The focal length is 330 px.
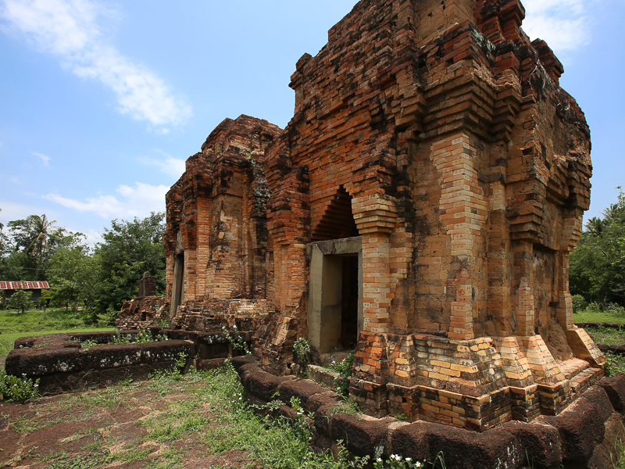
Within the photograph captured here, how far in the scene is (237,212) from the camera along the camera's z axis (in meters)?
9.86

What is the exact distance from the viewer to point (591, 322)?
39.8 ft

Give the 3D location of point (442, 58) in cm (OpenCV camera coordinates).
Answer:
(160, -217, 405)

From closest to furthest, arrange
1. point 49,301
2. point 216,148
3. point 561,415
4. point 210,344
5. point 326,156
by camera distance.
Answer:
1. point 561,415
2. point 326,156
3. point 210,344
4. point 216,148
5. point 49,301

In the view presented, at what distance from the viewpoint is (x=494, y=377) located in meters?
3.53

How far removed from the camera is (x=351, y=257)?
6756mm

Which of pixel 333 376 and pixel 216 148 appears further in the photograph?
pixel 216 148

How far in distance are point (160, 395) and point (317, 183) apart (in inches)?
191

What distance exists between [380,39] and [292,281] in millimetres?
4113

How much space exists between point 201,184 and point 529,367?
30.5 ft

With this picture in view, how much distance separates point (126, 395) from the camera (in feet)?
19.9

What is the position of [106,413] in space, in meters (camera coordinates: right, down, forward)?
(-3.24, 2.83, 5.26)

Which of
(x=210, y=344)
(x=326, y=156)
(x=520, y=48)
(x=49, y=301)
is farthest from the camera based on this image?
(x=49, y=301)

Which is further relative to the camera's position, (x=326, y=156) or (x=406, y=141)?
(x=326, y=156)

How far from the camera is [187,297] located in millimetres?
10376

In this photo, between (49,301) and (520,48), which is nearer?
(520,48)

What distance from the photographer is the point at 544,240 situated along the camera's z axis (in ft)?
14.8

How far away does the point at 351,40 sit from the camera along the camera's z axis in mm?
5500

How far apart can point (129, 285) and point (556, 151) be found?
19.8 metres

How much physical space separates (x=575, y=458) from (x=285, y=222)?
4689 mm

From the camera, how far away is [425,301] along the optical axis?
155 inches

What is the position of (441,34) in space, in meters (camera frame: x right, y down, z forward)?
(1.61, -2.50, 4.12)

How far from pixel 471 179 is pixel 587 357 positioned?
358 cm
